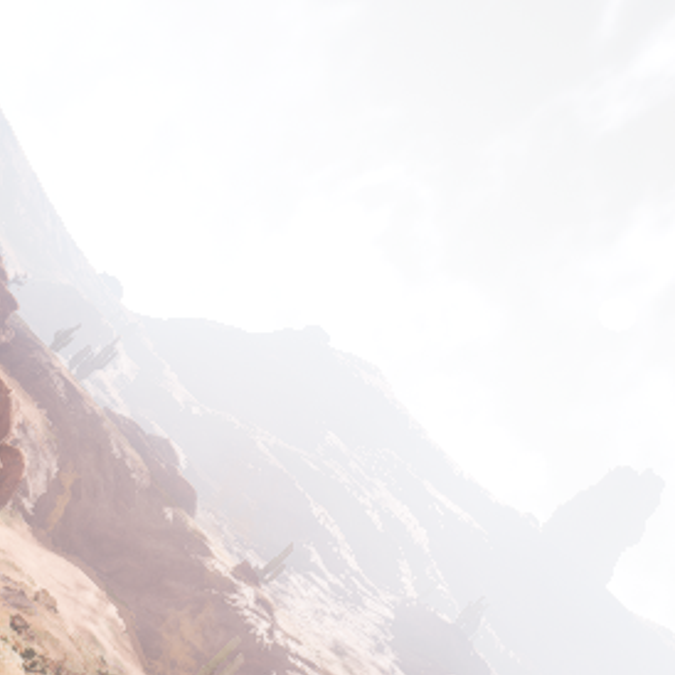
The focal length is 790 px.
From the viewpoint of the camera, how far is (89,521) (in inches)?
2033

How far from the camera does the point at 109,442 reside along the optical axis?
5716cm

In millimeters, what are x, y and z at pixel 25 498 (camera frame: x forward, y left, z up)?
(46326, 19263, -9805)

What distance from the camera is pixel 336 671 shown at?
188 ft

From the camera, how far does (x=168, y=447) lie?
66.1 m

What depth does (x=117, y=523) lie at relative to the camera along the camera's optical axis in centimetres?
5305

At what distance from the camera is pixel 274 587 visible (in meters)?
70.1

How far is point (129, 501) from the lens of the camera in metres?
55.1

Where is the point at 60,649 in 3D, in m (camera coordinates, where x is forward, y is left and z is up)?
(26.44, 9.71, -10.71)

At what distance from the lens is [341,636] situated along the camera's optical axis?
70.0m

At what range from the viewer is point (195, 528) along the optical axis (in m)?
59.1
